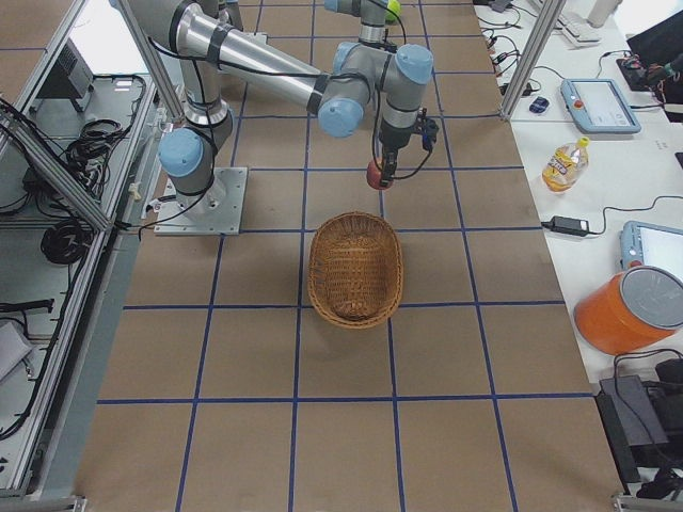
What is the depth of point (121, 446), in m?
0.894
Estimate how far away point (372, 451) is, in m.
0.889
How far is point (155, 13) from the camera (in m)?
0.667
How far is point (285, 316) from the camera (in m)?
1.045
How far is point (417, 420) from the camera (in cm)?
91.8
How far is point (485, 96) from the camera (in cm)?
146.3
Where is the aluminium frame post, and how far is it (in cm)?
(541, 31), 113.4 cm
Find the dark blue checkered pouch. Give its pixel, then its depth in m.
(538, 106), 1.524 m
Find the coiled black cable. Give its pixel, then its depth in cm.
(65, 241), 200.7 cm
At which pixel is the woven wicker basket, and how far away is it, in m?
(356, 259), 1.109 m
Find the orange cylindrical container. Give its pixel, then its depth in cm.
(641, 305), 91.6 cm
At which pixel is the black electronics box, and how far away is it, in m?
(642, 419), 0.902 m
